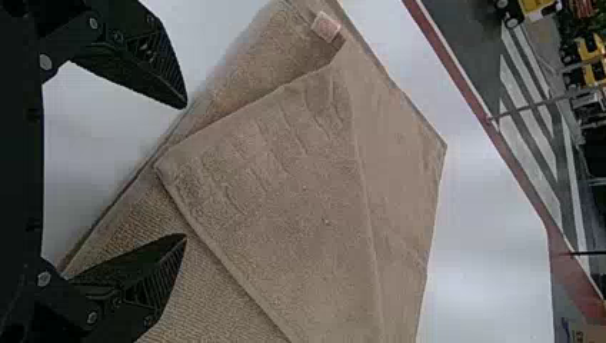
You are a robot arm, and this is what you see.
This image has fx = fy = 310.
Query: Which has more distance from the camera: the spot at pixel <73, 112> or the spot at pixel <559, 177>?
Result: spot at pixel <559, 177>
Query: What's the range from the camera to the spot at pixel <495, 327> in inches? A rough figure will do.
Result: 19
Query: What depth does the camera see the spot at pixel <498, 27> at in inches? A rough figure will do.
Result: 175
